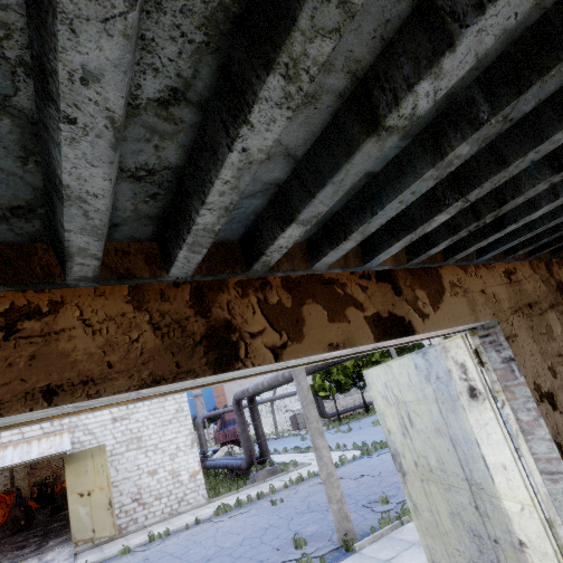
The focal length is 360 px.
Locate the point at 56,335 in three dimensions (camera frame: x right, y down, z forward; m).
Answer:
(-1.13, 0.27, 1.69)

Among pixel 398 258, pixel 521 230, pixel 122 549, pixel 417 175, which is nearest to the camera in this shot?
pixel 417 175

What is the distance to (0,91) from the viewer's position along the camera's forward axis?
3.32 ft

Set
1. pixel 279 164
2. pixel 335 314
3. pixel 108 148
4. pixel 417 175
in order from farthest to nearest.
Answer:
pixel 335 314 → pixel 417 175 → pixel 279 164 → pixel 108 148

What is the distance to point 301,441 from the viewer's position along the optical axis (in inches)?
1396

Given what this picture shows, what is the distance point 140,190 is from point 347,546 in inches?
394

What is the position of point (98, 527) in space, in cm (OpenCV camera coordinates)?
(-804, 1084, 1427)

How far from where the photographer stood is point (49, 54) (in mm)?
863

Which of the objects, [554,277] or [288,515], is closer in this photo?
[554,277]

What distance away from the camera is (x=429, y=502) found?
511cm

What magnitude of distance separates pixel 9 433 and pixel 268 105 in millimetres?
20354

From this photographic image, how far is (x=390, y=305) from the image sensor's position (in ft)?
9.88

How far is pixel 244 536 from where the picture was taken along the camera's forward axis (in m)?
11.3

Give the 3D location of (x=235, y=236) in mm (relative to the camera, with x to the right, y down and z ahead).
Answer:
(-290, -268, 2198)

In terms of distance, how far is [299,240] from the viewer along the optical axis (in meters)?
2.53

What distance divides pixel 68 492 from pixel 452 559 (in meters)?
17.2

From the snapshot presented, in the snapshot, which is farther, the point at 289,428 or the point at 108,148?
the point at 289,428

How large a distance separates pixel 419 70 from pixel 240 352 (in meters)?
1.59

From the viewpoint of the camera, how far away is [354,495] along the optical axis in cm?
1293

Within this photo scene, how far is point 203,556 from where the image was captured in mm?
10351

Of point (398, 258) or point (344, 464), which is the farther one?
point (344, 464)

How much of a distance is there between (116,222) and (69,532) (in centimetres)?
2341

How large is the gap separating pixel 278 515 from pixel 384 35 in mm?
14946
